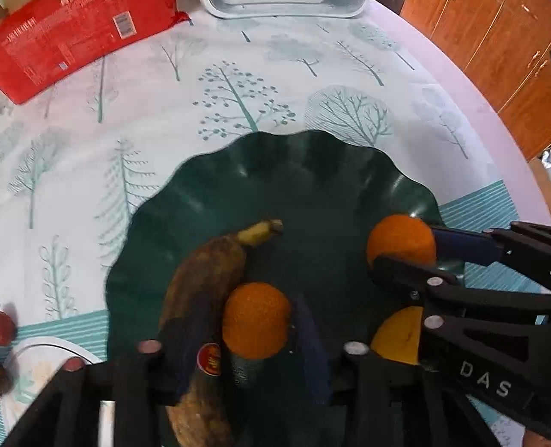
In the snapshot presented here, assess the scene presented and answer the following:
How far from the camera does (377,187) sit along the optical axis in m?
0.178

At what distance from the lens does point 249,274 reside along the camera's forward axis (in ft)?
0.520

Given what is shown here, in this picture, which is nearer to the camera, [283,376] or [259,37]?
[283,376]

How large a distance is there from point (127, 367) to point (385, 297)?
15.3cm

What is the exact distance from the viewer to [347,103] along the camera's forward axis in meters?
0.230

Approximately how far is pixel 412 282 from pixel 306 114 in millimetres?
170

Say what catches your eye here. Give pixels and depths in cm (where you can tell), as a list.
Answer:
- dark green scalloped plate (293,182): 17.9 cm
- white dish (32,353)
- browned banana (204,284): 12.9 cm
- red carton (79,28)

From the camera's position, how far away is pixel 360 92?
0.786ft

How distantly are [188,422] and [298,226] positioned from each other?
134 mm

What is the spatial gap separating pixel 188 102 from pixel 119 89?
96 mm

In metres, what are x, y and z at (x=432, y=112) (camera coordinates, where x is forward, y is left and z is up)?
(0.243, -0.182, 0.126)

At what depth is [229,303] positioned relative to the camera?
0.415 ft

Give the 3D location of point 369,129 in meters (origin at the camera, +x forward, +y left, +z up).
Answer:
(0.221, -0.087, 0.086)

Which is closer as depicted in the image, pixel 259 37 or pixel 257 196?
pixel 257 196

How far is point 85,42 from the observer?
0.211 meters

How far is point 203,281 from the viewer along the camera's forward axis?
13.0cm

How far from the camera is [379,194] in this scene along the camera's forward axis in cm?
17.8
